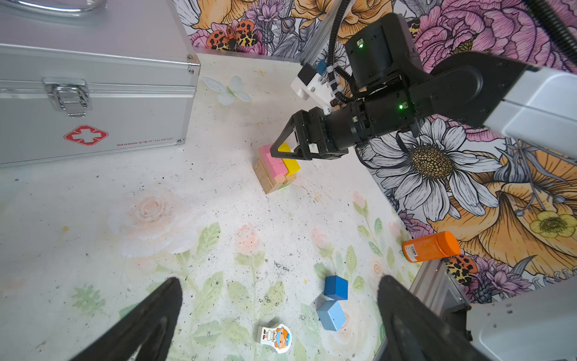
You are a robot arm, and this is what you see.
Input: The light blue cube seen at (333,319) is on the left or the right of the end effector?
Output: right
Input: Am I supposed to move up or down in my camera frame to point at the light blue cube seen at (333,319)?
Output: down
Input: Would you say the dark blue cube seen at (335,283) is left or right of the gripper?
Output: right
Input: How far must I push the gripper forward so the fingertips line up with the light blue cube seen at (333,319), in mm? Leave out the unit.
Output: 133
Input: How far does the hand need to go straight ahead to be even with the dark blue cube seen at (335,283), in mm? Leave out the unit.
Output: 178
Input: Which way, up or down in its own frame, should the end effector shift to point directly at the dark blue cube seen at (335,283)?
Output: down
